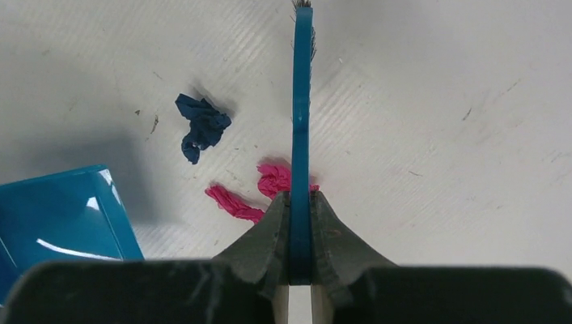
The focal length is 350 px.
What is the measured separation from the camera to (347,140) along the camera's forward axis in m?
0.301

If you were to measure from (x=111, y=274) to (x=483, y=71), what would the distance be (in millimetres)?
311

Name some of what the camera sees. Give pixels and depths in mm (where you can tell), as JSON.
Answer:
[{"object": "dark blue scrap", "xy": [202, 126], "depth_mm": 280}, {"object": "blue brush", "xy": [301, 104]}, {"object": "paper scraps", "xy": [271, 178], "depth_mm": 310}]

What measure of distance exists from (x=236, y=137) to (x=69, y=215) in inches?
6.47

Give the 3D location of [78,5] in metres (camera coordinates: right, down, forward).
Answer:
(-0.152, -0.115, 0.259)

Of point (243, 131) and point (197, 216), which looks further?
point (197, 216)

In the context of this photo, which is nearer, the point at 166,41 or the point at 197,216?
the point at 166,41

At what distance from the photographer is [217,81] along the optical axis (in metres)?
0.281

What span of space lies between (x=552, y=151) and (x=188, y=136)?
0.323 m

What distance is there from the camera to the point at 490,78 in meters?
0.277

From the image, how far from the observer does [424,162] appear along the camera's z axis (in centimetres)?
30.9

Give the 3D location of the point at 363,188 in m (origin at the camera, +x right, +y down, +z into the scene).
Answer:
(0.071, 0.023, 0.321)

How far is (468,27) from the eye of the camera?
26.1 cm

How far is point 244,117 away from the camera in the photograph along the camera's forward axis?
0.294 metres

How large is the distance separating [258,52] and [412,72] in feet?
0.408

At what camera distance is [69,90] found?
28.6 cm

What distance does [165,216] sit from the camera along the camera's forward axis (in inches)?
13.18

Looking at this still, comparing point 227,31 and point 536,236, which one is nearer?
point 227,31
